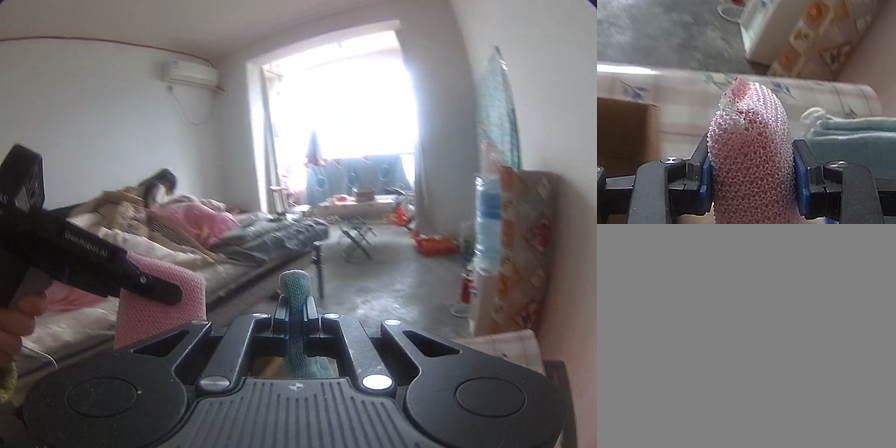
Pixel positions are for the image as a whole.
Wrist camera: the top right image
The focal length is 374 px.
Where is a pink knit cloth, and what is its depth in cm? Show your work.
Position in the image: (750, 158)
Edges: (712, 168), (793, 160)
Size in pixels = sqrt((793 - 712)^2 + (168 - 160)^2) = 81 px
Physical size ≈ 2.5 cm
Depth = focal length * physical size / size in pixels = 374 * 2.5 / 81 = 11.5 cm
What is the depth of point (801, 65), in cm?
117.9
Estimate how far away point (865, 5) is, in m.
1.030
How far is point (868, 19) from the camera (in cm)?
106.4
